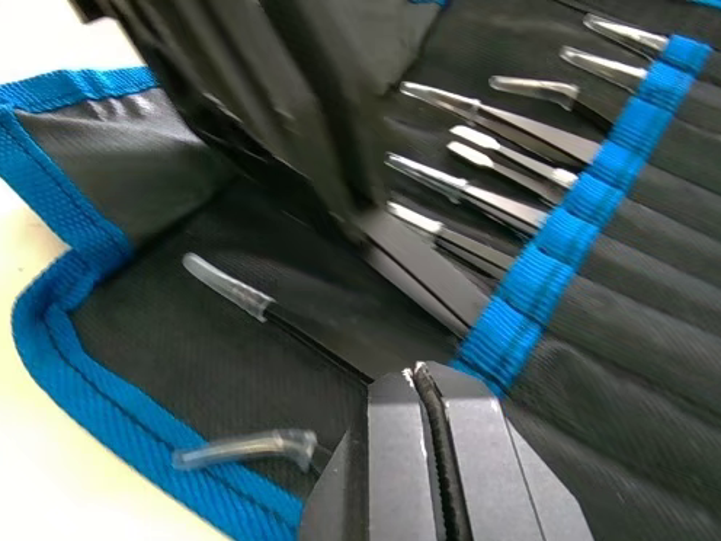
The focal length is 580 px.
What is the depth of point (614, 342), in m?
0.126
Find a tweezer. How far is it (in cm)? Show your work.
Position in the image: (579, 149)
Edge pixels: (400, 86), (594, 156)
Size in the image = √((594 - 400)² + (156 - 86)²) = 206 px
Real size ≈ 6.4 cm
Distance from the camera = focal length × real size / size in the image = 580 × 6.4 / 206 = 18.0 cm
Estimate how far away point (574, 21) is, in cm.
20.1
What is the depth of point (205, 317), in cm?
13.0
